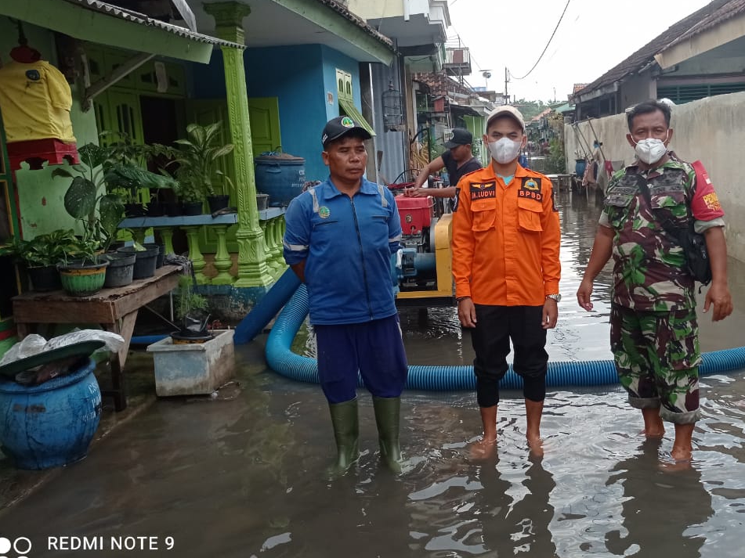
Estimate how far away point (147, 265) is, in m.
5.26
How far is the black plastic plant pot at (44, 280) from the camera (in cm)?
471.9
